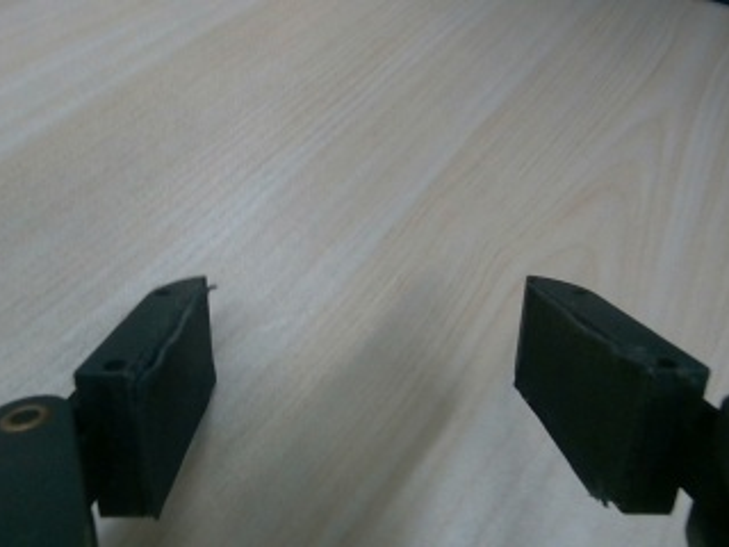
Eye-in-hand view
Q: Can you tell how much farther the camera is from pixel [620, 162] than from pixel [12, 251] (centimeters)?
A: 7.3
Q: Could you estimate how far pixel [124, 64] is from the camera (centimeters)?
A: 13.7
Q: What's the z-distance of pixel [58, 219] from the camera (centimeters)?
A: 11.2
